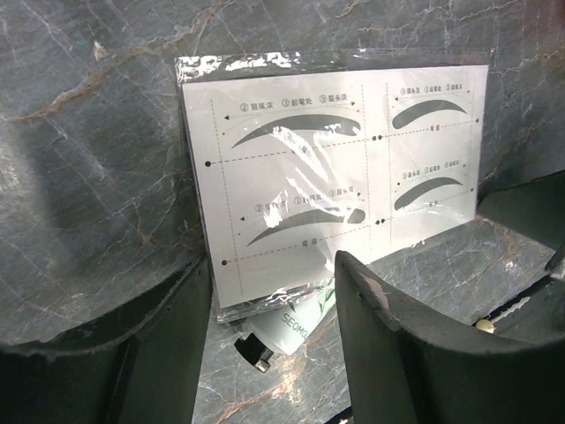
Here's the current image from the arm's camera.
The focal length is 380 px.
Q1. Could you estimate how far the spot at pixel (197, 225) is from the camera? A rough figure will do.
A1. roughly 145mm

Q2. Which of these is closer to the viewer: the spot at pixel (267, 95) or the spot at pixel (77, 99)?
A2. the spot at pixel (77, 99)

Q3. Are the camera and the spot at pixel (169, 370) separated by more than 200mm? Answer yes or no.
A3. no

Q4. From where this photo was taken, how far away is the spot at pixel (317, 147)? A rough figure will do.
A4. roughly 150mm

Q5. Who's closer to the camera, the spot at pixel (558, 333) or the spot at pixel (67, 26)?
A5. the spot at pixel (67, 26)

Q6. Distance of the spot at pixel (67, 26) relative to the spot at pixel (197, 225)? A rough figure will do.
A6. roughly 75mm

